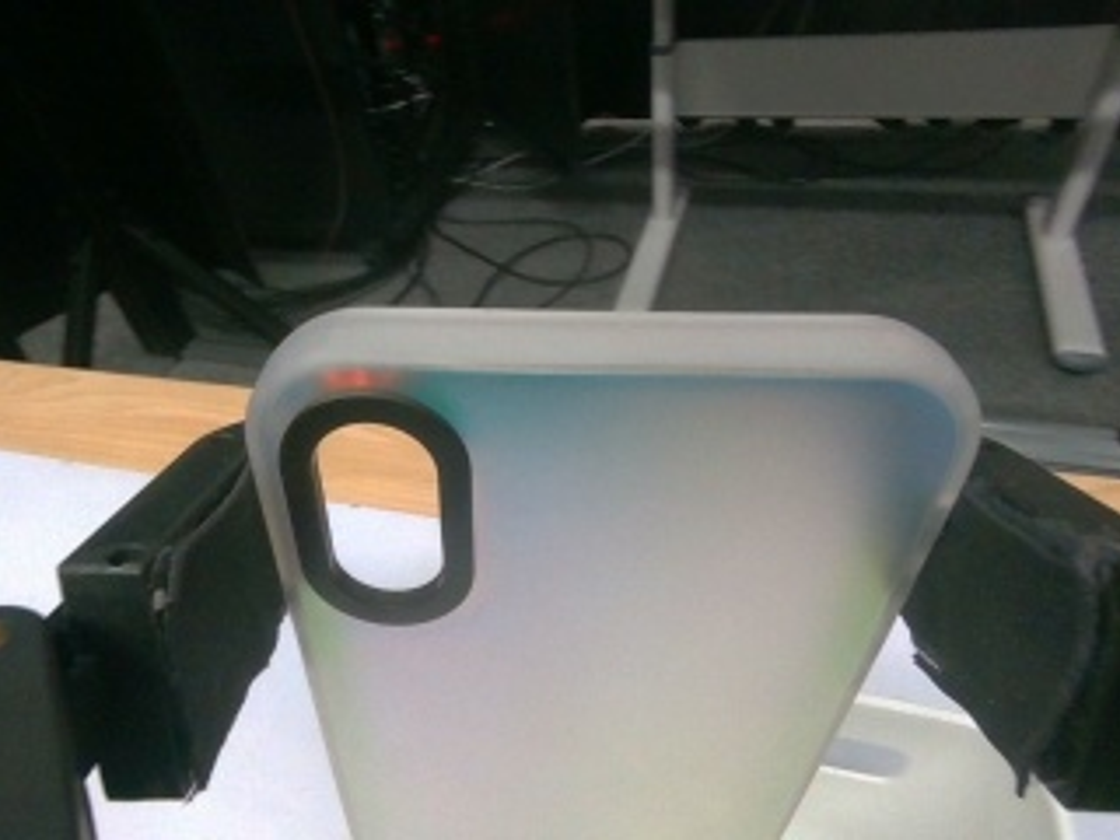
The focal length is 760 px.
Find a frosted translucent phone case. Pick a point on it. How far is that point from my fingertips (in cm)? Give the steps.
Where the fingertips would meet: at (570, 462), depth ~ 11.2 cm
Frosted translucent phone case: at (705, 463), depth ~ 6.9 cm
Ahead = object depth - fingertip depth = 6.9 - 11.2 = -4.3 cm
Right of the fingertips ~ 0.9 cm
Down from the fingertips ~ -0.2 cm
Distance = sqrt(ahead**2 + right**2 + down**2) = sqrt((-4.3)**2 + 0.9**2 + (-0.2)**2) = 4.4 cm
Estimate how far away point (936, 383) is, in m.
0.065
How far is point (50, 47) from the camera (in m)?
1.255
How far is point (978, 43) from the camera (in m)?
1.290
